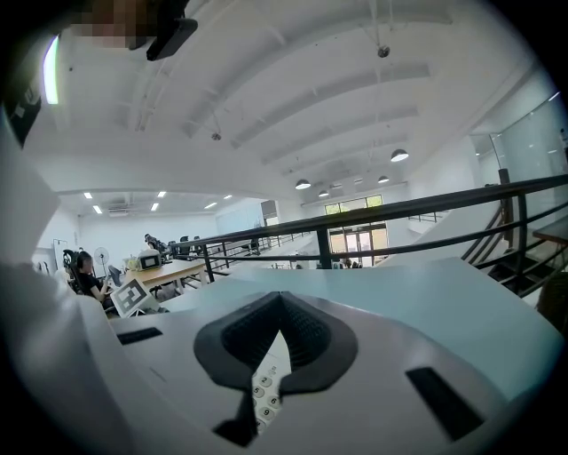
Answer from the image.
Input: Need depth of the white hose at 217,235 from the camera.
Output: no white hose in this image
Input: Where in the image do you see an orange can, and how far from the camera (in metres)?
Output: orange can not found
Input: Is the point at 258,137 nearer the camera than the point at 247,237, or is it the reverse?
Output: the point at 247,237
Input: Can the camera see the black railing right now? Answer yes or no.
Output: yes
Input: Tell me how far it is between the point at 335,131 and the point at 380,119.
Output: 1.41m
